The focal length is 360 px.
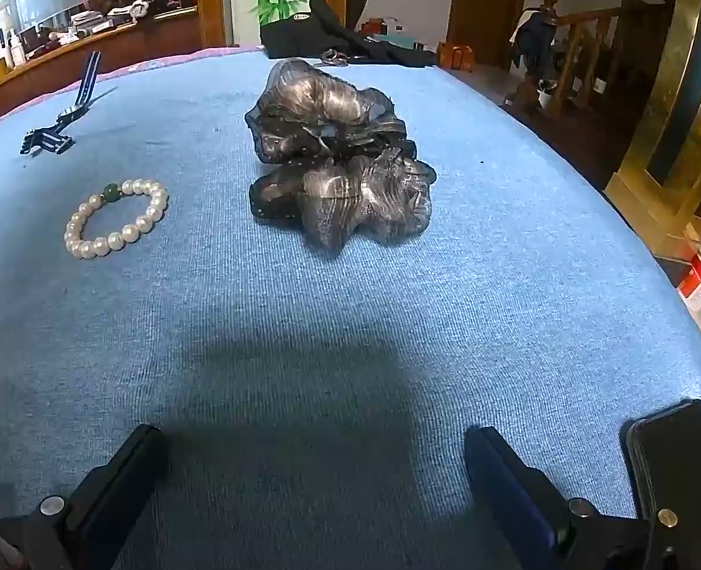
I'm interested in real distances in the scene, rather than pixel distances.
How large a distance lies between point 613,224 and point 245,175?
266 millimetres

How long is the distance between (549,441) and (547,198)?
0.583 ft

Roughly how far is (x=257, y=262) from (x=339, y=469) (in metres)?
0.098

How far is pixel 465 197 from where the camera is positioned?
0.212 metres

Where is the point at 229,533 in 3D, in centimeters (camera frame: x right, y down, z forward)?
(-3.5, 7.4, 8.5)

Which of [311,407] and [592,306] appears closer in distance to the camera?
[311,407]

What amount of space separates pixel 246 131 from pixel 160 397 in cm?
21.9

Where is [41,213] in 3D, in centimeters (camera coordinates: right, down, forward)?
(-21.9, -6.0, 18.5)

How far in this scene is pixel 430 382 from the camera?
4.99 inches

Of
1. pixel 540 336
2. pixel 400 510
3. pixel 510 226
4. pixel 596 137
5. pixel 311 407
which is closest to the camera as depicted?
pixel 400 510

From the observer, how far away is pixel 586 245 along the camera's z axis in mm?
196

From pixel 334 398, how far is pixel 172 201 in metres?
0.152

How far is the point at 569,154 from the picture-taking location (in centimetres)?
190.0

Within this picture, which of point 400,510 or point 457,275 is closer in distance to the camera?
point 400,510

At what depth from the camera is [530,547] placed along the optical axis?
59 millimetres

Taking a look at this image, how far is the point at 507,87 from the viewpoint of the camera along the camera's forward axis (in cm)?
324.2

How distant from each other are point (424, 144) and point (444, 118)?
74mm

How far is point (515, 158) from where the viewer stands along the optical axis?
26.3cm

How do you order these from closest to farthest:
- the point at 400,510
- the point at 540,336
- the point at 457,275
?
the point at 400,510, the point at 540,336, the point at 457,275

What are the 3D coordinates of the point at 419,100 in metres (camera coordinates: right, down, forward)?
(0.075, -0.194, 0.337)

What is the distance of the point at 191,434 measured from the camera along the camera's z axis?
10.5 centimetres

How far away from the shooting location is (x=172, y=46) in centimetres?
57.5
